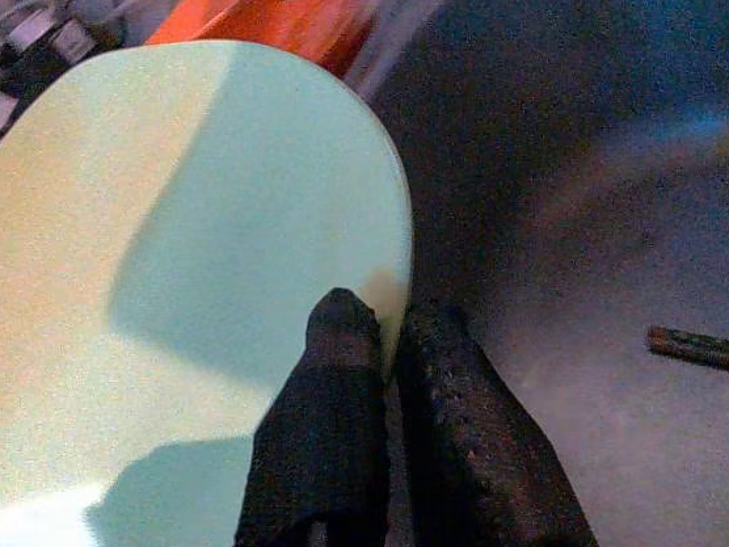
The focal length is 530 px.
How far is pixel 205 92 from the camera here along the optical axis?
0.17 meters

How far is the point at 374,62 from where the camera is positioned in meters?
0.28

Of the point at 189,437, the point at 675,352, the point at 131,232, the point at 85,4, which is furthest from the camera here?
the point at 85,4

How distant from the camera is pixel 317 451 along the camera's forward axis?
0.06 metres

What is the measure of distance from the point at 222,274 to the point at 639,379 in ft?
0.81

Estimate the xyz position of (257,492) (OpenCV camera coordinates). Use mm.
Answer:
(-13, 26, 62)

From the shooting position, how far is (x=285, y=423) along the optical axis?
0.07 m

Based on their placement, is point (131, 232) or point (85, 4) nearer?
point (131, 232)

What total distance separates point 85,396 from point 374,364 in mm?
114

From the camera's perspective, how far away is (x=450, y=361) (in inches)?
2.89

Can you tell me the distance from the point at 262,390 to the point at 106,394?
0.06 meters

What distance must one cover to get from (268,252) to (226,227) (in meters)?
0.02

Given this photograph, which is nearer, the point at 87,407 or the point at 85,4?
the point at 87,407

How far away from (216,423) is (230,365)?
0.55 inches

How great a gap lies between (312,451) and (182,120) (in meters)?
0.14

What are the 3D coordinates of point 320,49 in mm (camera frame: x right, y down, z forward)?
(-24, -123, 287)

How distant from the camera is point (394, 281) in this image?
9.8cm

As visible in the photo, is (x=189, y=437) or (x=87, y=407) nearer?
(x=189, y=437)

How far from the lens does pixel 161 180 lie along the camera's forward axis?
0.563ft

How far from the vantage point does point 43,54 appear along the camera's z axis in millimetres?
564

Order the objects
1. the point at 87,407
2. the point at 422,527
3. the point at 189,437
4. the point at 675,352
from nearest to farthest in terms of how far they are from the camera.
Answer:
the point at 422,527, the point at 189,437, the point at 87,407, the point at 675,352

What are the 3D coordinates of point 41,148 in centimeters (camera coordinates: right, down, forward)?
(-12.3, -4.7, 19.5)

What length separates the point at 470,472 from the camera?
6.1cm
